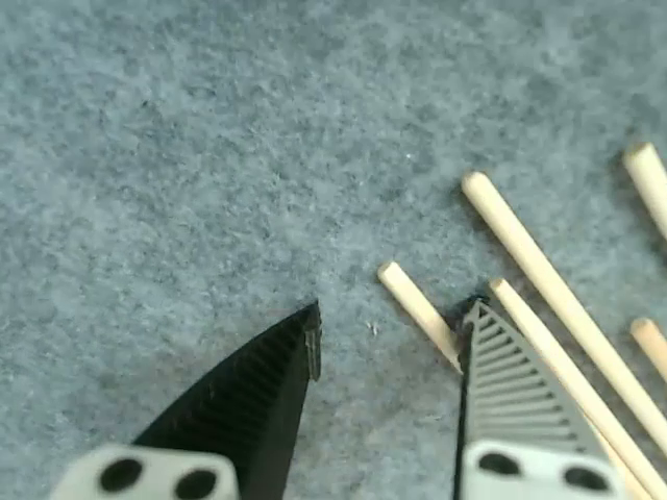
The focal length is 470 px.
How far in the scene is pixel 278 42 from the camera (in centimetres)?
9.6

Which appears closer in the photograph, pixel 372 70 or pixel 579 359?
pixel 372 70

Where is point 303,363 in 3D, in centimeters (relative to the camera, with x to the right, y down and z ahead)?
(-0.7, 2.8, 11.7)

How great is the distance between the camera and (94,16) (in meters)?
0.096

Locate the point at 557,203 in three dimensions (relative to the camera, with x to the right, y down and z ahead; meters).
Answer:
(0.051, -0.011, 0.107)

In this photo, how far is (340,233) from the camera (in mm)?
113

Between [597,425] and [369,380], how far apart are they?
63 mm

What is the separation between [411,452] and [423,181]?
3.33 inches

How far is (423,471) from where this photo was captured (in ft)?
0.478

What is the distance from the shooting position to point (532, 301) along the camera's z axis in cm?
11.9

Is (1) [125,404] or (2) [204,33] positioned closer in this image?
(2) [204,33]

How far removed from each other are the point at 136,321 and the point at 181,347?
1.4 cm

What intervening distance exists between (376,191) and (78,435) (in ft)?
0.397

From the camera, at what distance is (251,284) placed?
0.121 m

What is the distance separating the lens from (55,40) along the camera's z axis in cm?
9.8

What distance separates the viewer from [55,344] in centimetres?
13.2

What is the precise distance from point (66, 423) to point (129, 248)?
68mm

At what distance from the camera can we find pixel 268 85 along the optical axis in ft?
0.328

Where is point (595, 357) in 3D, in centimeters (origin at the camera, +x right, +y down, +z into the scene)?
(6.8, 2.7, 12.2)

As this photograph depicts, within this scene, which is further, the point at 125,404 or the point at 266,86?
the point at 125,404

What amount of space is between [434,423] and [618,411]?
0.168 ft
